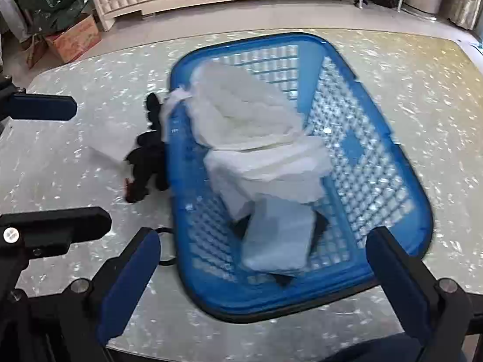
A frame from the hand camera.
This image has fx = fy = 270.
Prompt: Would a 10 cm slot accommodate the pale blue folded cloth seen at (277, 238) widthwise? Answer yes or no.
Response: Yes

Prompt: Tell me the distance from the viewpoint to the pale blue folded cloth seen at (277, 238).
Response: 26 cm

